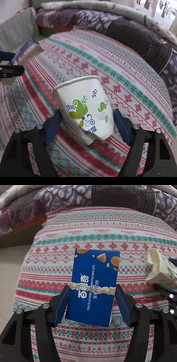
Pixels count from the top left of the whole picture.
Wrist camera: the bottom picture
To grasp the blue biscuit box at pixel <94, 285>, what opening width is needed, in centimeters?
I'd estimate 5.2 cm.
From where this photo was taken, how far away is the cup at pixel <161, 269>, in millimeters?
About 145 mm from the camera.
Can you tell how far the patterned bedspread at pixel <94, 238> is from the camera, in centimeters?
Somewhere near 23.1 cm.
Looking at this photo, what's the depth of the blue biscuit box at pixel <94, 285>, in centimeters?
Depth: 10.4 cm.
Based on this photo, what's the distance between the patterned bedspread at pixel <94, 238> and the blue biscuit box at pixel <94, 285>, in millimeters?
Roughly 154 mm in a straight line.
